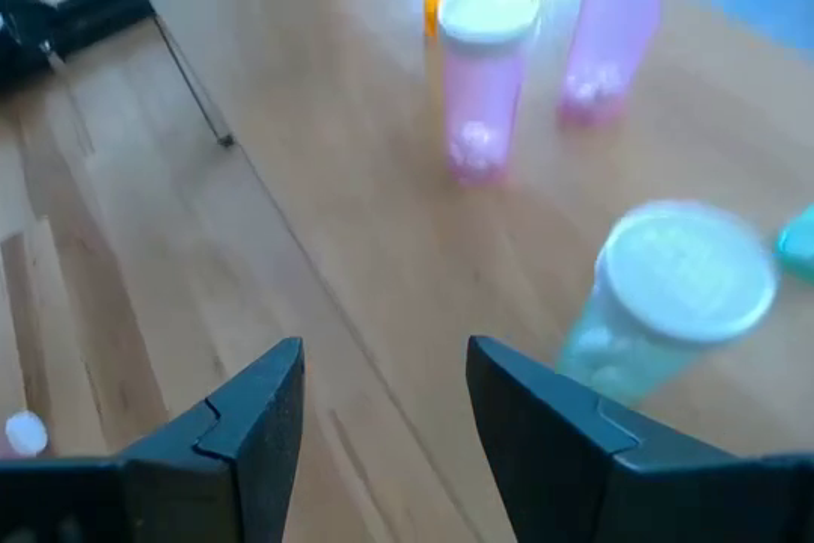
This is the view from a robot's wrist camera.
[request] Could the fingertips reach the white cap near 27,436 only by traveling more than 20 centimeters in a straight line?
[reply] yes
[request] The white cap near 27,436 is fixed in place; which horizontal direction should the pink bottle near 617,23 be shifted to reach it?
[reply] left
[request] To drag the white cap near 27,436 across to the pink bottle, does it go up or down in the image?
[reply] up
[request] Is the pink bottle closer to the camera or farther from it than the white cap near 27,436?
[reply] closer
